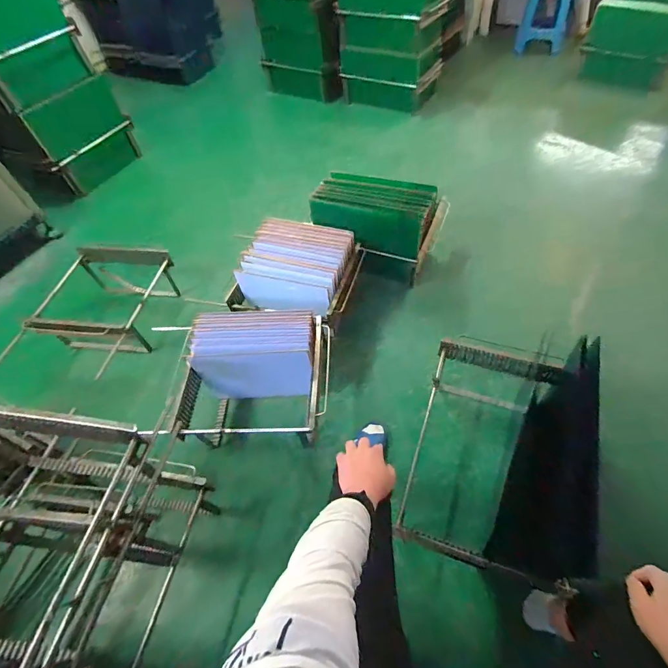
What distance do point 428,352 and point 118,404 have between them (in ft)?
6.01

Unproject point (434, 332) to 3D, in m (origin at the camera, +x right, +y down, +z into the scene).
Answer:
(0.703, -0.011, 2.483)

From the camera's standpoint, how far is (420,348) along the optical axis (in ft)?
8.10

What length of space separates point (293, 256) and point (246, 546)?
1027mm

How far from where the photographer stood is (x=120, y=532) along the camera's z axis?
0.81 meters

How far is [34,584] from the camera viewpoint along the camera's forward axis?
39.51 inches

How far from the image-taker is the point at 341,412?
1391 mm

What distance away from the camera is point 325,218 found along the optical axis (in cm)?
172.2

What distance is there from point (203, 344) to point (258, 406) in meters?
0.34

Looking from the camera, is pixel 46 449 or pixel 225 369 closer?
pixel 46 449

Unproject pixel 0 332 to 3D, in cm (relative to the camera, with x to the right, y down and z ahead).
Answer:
(-147.0, -0.2, 169.7)

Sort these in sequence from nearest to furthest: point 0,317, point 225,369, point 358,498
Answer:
1. point 358,498
2. point 225,369
3. point 0,317

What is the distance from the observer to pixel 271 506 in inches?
48.18

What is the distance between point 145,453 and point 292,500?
0.55 m

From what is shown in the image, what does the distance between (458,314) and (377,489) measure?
201.4 cm

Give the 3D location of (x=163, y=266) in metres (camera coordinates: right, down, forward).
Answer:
(-0.759, -0.299, 1.697)

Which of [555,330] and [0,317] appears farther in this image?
[555,330]

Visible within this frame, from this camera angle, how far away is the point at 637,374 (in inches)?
71.90

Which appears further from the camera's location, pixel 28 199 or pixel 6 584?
pixel 28 199

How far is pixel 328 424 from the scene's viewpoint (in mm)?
1354

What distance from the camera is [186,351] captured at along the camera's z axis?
129.8 cm

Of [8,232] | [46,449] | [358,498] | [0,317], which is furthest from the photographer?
[8,232]

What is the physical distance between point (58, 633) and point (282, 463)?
2.268 ft
